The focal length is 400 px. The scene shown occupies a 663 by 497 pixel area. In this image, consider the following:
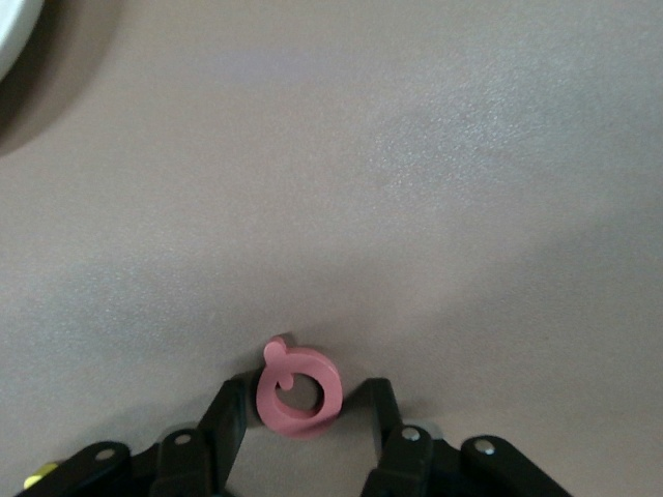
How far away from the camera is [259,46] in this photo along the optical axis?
148mm

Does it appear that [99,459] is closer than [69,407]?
Yes

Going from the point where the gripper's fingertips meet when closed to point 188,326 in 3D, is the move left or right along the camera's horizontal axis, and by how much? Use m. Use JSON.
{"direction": "left", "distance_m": 0.045}

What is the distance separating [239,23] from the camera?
0.147m

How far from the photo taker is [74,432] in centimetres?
15.7

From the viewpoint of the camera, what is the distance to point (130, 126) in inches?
5.90

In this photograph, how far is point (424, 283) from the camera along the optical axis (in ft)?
0.500

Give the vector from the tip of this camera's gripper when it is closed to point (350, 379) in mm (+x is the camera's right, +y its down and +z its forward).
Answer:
(17, -10, -9)

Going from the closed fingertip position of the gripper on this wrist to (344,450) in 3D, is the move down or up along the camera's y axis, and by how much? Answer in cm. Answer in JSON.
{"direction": "down", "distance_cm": 1.9}

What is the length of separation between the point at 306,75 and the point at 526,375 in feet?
0.466

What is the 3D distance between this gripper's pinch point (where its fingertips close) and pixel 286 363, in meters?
0.025

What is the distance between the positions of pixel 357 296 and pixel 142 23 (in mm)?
130

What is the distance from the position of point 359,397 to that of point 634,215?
125 mm

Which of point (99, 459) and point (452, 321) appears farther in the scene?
point (452, 321)

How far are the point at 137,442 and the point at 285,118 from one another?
0.139 meters

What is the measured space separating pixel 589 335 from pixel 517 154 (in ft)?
0.247

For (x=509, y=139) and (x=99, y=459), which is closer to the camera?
(x=99, y=459)

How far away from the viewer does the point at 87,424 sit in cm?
15.7

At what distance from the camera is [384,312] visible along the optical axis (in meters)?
0.153

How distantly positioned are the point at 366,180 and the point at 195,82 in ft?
0.242

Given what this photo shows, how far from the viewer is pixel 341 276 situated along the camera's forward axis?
6.01 inches

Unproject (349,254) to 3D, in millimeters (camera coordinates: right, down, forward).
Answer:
(6, 1, 152)

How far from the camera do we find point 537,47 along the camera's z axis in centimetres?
14.7

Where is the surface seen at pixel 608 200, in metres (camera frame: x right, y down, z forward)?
(0.104, -0.019, 0.150)

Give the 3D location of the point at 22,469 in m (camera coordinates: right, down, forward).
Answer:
(-0.123, 0.087, 0.158)
